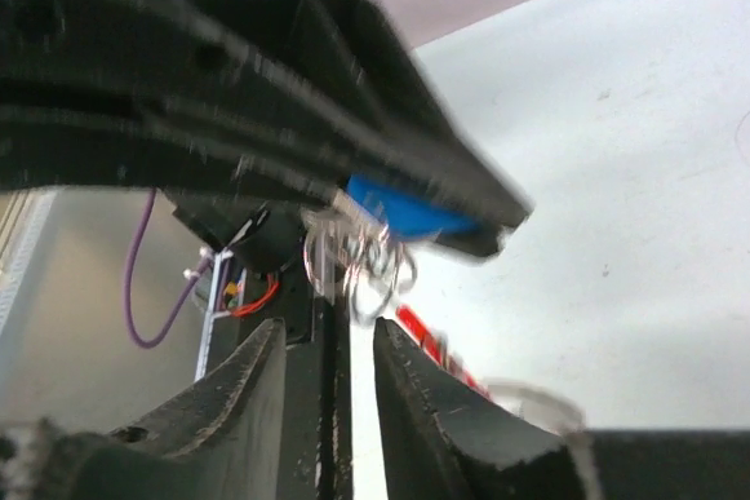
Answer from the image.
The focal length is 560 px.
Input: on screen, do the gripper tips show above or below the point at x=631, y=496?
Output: above
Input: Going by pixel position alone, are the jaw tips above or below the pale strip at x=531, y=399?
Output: above
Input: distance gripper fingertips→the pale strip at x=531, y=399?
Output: roughly 25.3cm
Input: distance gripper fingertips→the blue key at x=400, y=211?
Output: roughly 4.0cm
